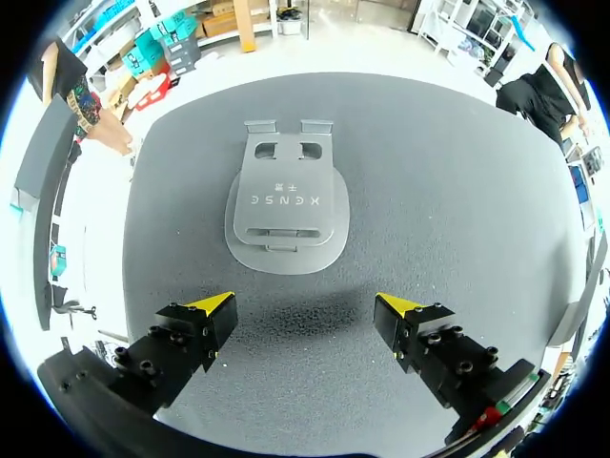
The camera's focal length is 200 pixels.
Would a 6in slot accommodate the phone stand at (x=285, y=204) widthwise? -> yep
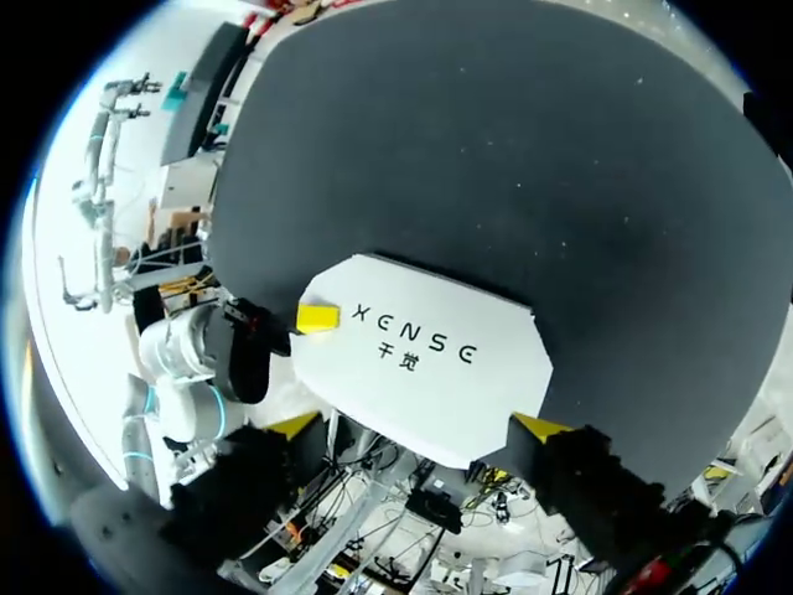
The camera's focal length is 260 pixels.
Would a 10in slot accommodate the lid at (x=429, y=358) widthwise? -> yep
